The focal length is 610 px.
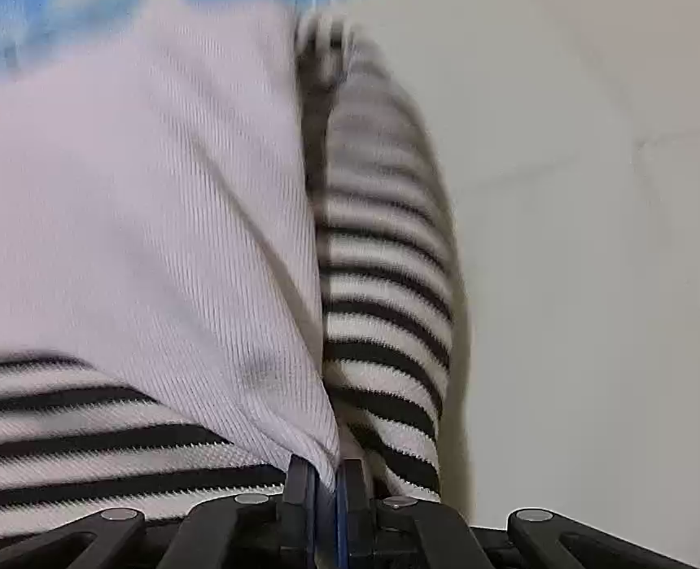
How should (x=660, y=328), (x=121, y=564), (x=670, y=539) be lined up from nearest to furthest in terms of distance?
(x=121, y=564) < (x=670, y=539) < (x=660, y=328)

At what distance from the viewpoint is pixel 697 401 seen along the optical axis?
0.631ft

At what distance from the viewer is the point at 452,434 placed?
0.697ft

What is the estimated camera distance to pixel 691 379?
0.20 m

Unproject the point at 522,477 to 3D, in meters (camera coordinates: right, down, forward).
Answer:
(0.061, 0.066, 0.198)

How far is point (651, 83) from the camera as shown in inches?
10.83

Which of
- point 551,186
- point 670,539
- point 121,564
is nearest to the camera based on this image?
point 121,564

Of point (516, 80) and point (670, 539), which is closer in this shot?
point (670, 539)

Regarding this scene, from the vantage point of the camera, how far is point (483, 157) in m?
0.28

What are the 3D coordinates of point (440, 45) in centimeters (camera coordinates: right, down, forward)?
(5.2, -13.8, 32.8)

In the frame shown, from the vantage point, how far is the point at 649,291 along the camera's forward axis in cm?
21.9

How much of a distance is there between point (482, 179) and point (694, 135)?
0.11 metres

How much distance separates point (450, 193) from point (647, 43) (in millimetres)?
157

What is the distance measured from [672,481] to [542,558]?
0.14 m

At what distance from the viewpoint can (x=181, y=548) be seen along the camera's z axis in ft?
0.25

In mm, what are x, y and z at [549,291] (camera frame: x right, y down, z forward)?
(78, 2, 230)

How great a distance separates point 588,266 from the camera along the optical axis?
0.23 metres

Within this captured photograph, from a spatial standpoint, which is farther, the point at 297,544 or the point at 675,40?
the point at 675,40

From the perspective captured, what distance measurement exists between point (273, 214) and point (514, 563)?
128 millimetres

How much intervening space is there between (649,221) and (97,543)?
23.7 cm

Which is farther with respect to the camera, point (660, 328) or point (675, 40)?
point (675, 40)

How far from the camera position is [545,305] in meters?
0.23

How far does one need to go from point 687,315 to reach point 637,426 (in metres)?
0.05
